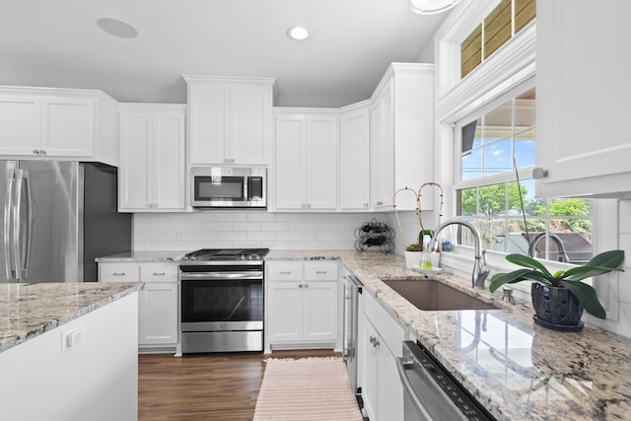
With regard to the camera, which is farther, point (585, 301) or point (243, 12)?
point (243, 12)

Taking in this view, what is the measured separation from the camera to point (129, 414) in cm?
153

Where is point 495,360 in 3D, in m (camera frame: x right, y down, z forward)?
(0.47, 0.40, 0.80)

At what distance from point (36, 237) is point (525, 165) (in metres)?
3.62

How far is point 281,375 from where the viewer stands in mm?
2482

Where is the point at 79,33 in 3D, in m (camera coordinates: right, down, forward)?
(-1.86, -1.40, 2.39)

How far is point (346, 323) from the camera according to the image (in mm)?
2387

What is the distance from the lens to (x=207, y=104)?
3082 millimetres

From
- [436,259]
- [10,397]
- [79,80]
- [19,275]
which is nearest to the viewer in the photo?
[10,397]

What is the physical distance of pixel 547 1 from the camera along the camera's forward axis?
87 centimetres

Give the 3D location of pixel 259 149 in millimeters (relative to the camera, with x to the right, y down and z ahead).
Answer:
(-579, -636, 3148)

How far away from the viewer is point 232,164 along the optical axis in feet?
10.2

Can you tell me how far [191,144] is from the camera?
307 centimetres

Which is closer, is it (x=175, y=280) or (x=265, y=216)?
(x=175, y=280)

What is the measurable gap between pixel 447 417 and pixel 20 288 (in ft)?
6.25

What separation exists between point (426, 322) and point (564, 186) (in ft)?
1.97

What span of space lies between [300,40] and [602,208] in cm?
229

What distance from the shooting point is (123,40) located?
2.49 m

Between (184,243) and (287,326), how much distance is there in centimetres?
155

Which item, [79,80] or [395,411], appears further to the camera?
[79,80]

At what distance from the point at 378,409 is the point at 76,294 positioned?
156 centimetres

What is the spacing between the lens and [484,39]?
189 centimetres

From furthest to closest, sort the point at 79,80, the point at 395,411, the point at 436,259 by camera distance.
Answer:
the point at 79,80, the point at 436,259, the point at 395,411
